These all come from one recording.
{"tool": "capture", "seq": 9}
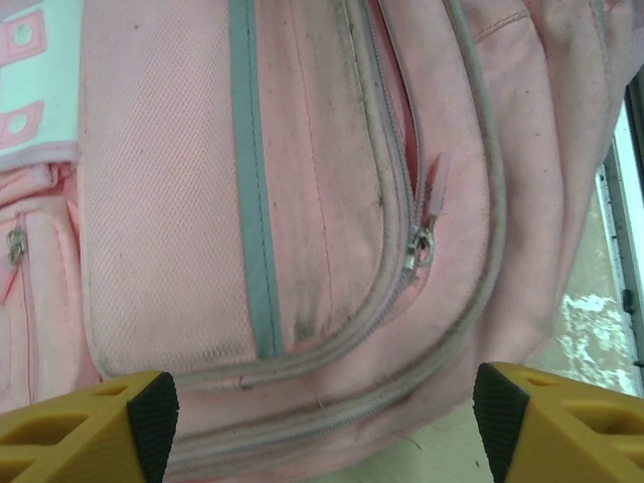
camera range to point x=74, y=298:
169 millimeters.
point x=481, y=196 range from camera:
131 millimeters.
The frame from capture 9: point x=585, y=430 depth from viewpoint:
61 millimeters.
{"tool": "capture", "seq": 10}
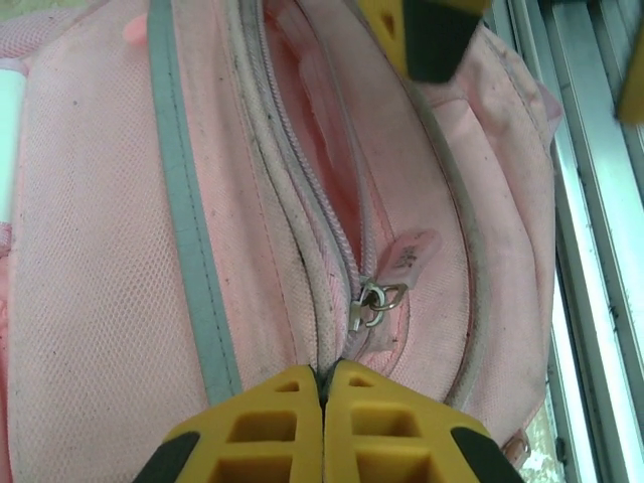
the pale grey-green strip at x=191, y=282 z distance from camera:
117 millimeters.
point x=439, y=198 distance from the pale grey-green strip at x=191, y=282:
94 millimeters.
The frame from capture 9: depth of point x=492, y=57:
146 millimeters.
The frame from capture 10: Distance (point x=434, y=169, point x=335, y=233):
65 millimeters.
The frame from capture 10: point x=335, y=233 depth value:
109 millimeters.
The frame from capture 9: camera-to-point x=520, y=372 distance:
82 millimeters.
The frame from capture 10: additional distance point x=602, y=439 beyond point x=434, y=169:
36 millimeters.
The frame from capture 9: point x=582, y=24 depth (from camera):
141 millimeters.
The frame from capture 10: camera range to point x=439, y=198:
149 millimeters.
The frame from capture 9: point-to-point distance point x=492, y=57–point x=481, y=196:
57 millimeters.
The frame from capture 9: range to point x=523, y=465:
73 millimeters.
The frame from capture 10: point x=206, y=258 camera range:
119 millimeters.
